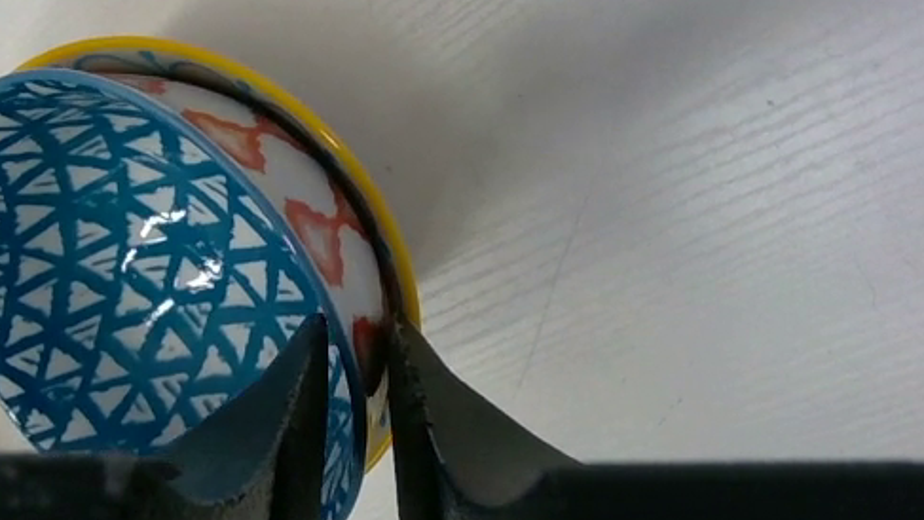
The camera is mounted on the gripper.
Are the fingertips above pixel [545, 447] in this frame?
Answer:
yes
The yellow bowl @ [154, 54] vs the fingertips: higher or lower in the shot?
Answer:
higher
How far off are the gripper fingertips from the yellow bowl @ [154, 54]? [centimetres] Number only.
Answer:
6.5
